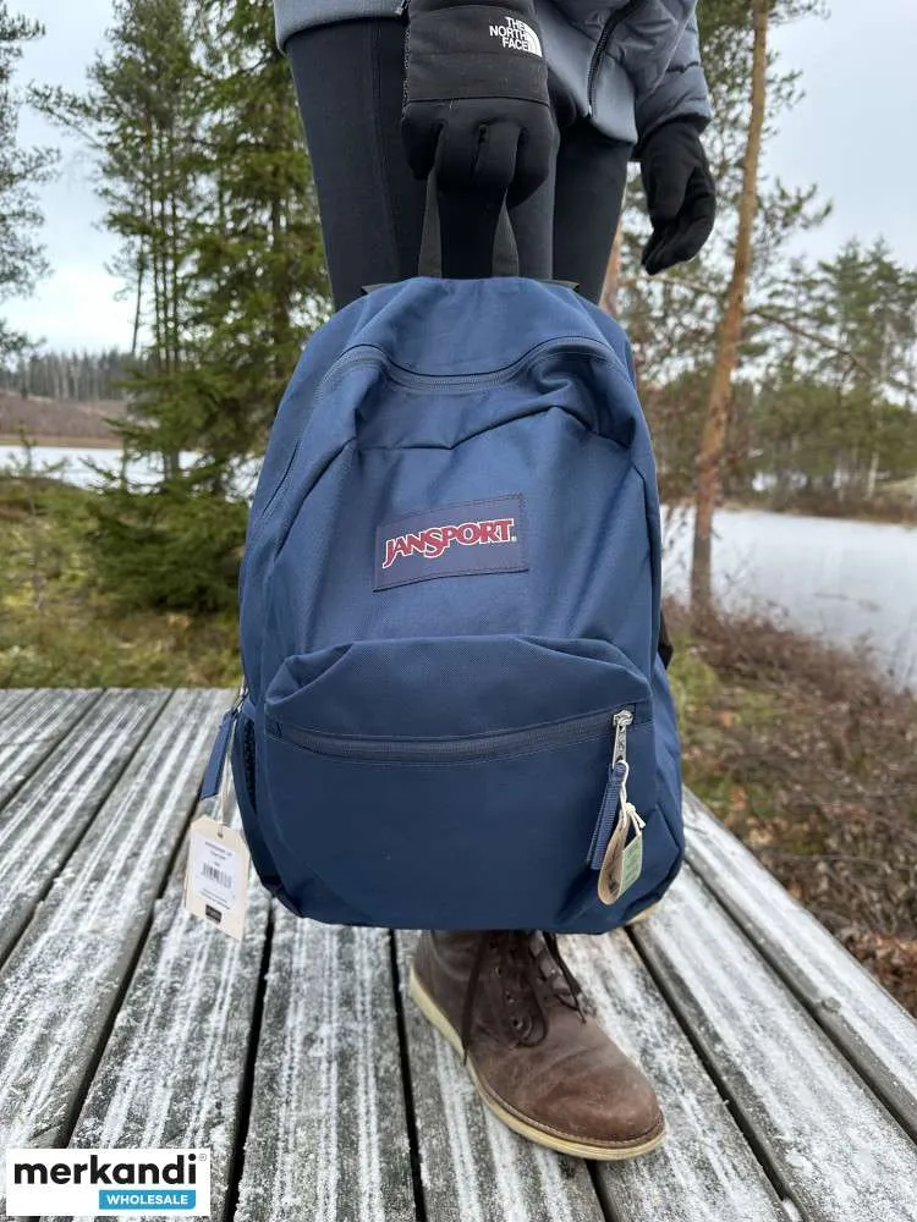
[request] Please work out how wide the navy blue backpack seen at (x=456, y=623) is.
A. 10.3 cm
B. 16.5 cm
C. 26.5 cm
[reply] C. 26.5 cm
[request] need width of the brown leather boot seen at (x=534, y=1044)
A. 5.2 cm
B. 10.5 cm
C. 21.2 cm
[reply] B. 10.5 cm
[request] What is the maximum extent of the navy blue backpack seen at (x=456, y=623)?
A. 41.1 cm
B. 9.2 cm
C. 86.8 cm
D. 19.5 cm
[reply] A. 41.1 cm
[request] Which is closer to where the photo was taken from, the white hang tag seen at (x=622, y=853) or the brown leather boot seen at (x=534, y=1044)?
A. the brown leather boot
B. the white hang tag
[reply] B. the white hang tag
